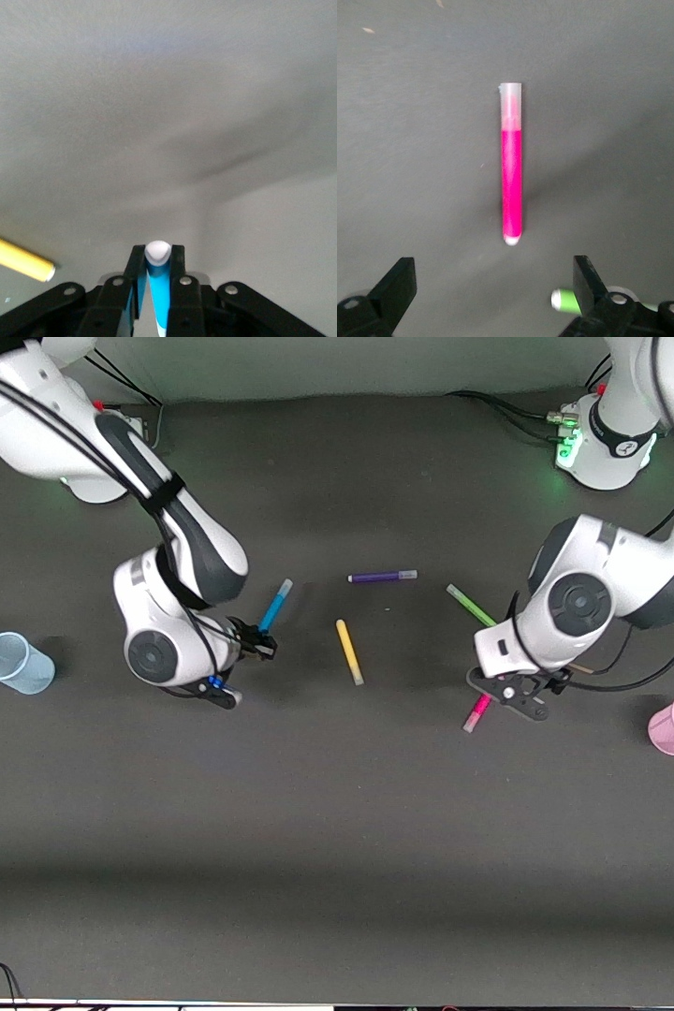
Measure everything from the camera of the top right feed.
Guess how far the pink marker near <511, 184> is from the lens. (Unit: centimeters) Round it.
22cm
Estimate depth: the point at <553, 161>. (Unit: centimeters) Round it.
23cm
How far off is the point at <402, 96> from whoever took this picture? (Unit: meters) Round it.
0.21m
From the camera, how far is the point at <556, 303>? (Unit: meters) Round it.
0.26m
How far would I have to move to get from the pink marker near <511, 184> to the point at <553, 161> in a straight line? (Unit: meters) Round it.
0.04m
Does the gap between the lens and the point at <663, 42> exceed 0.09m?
yes
